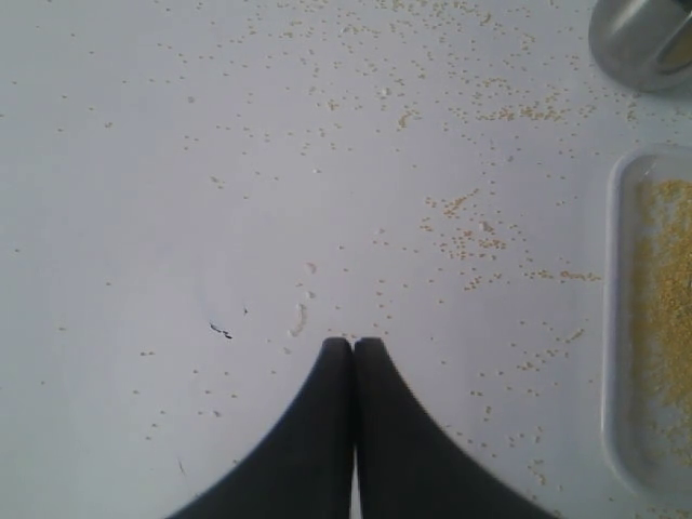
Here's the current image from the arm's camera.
Question: Need the closer of the spot at pixel x=190, y=488 and the spot at pixel x=573, y=185 to the camera.
Answer: The spot at pixel x=190, y=488

Question: Tell me the distance between the camera and the spot at pixel x=435, y=151.
Answer: 0.327 m

Question: Length of the straight line joining the spot at pixel x=435, y=151 and the spot at pixel x=573, y=185?
Answer: 0.084 m

Question: What's the z-distance of the spot at pixel x=230, y=227 from the camera?
Answer: 0.312 m

Question: What depth would a depth sensor at the camera report for the spot at pixel x=174, y=277?
Answer: 0.303 m

Question: Say the depth of the spot at pixel x=351, y=240.
Answer: 0.310 m

Question: How far is the spot at pixel x=589, y=187 from me, looking through this camera?
Answer: 0.319 m

